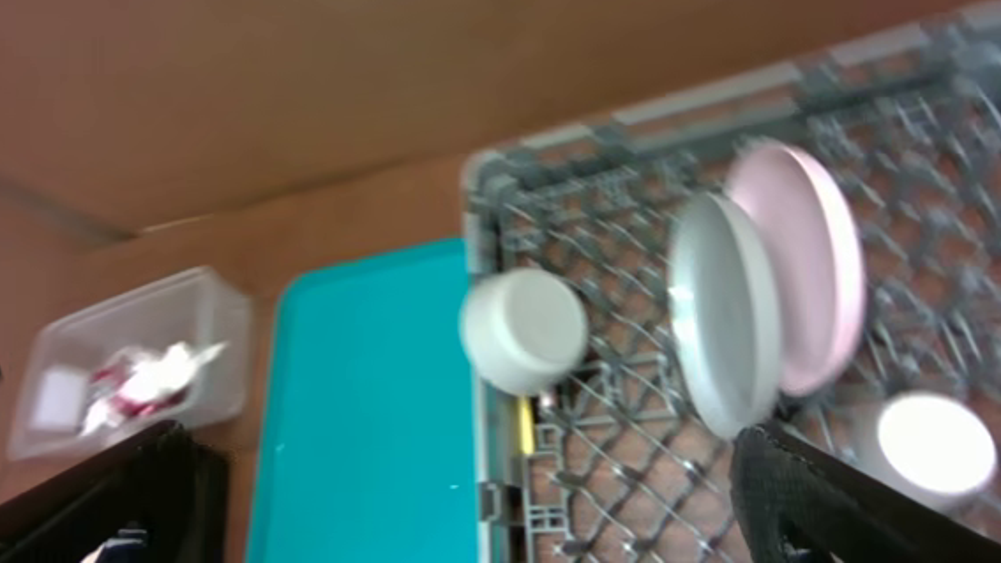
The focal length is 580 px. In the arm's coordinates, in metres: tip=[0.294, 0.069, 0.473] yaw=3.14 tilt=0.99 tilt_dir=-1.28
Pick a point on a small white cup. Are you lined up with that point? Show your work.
Small white cup: at (525, 327)
Going straight down, the gripper lands at: (688, 534)
Offset right in the image ≈ -0.099 m
Offset up in the image ≈ 0.157 m
Image right, in the arm's axes = (cos(yaw), sin(yaw)) = (cos(3.14), sin(3.14)) = (-1.000, 0.002)
Image up, in the arm's axes = (-sin(yaw), cos(yaw)) = (-0.002, -1.000)
Move = offset right × image right + offset up × image up = -0.099 × (-1.000, 0.002) + 0.157 × (-0.002, -1.000) = (0.099, -0.157) m
Goal = tip + move = (0.294, 0.069) + (0.099, -0.157) = (0.393, -0.088) m
Distance to move = √(0.099² + (-0.157)²) = 0.186 m
Lined up (within 0.02 m)? 0.186 ≥ 0.02, so no
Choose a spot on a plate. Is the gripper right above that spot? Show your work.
Plate: at (782, 189)
Going straight down, the gripper lands at: (688, 534)
Offset right in the image ≈ 0.116 m
Offset up in the image ≈ 0.228 m
Image right, in the arm's axes = (cos(yaw), sin(yaw)) = (cos(3.14), sin(3.14)) = (-1.000, 0.002)
Image up, in the arm's axes = (-sin(yaw), cos(yaw)) = (-0.002, -1.000)
Move = offset right × image right + offset up × image up = 0.116 × (-1.000, 0.002) + 0.228 × (-0.002, -1.000) = (-0.116, -0.228) m
Goal = tip + move = (0.294, 0.069) + (-0.116, -0.228) = (0.178, -0.159) m
Distance to move = √((-0.116)² + (-0.228)²) = 0.256 m
Lined up (within 0.02 m)? 0.256 ≥ 0.02, so no
